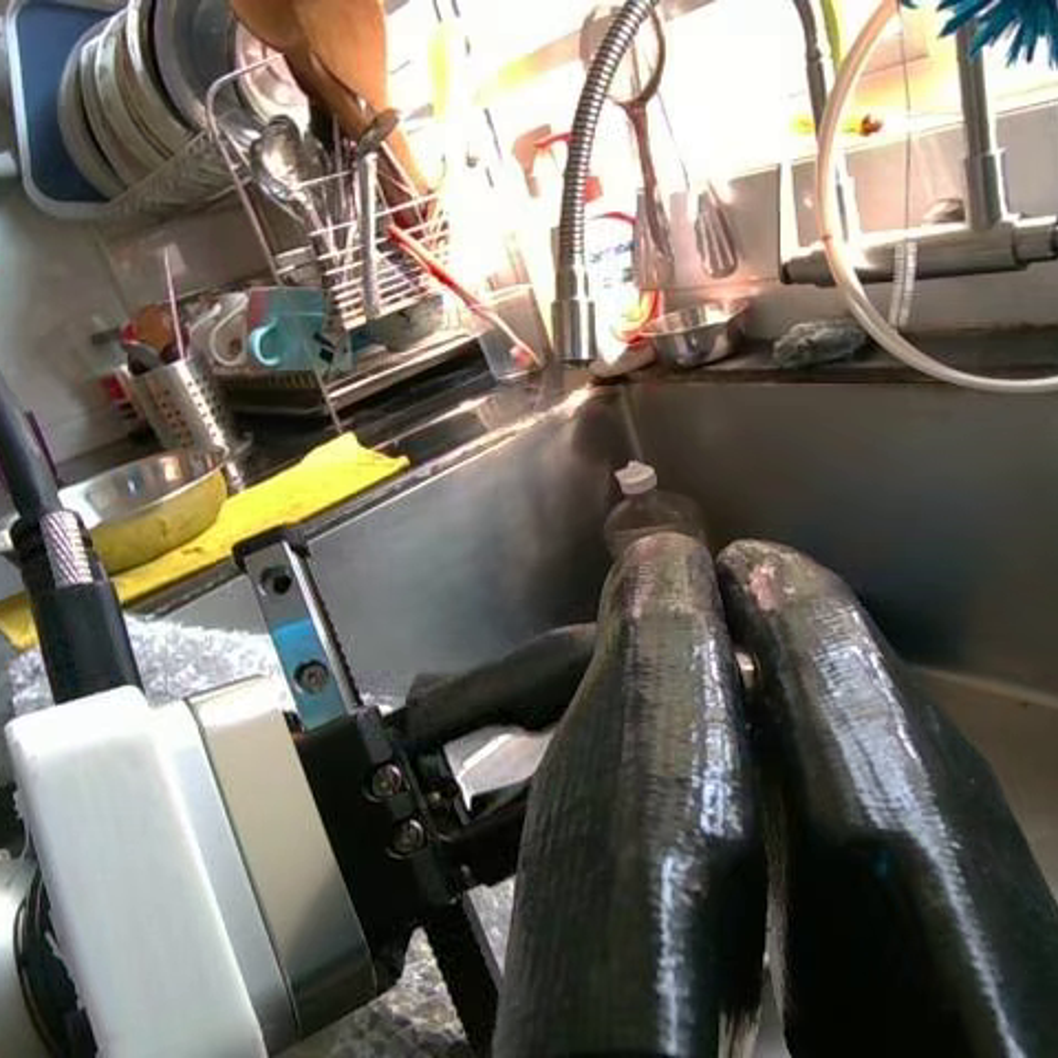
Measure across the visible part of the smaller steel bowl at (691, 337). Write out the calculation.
Actual size ≈ 6.9 cm
Edges: (654, 348), (742, 324)
Apparent size = √((742 − 654)² + (348 − 324)²) = 91 px
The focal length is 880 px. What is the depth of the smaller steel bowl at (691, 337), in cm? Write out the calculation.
Depth = focal length × actual size / apparent size = 880 × 6.9 / 91 = 66.7 cm
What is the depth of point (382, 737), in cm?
14.5
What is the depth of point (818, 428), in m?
0.590
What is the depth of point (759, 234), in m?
0.630
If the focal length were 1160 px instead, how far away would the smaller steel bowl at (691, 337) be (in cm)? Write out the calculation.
Depth = focal length × actual size / apparent size = 1160 × 6.9 / 91 = 88.0 cm
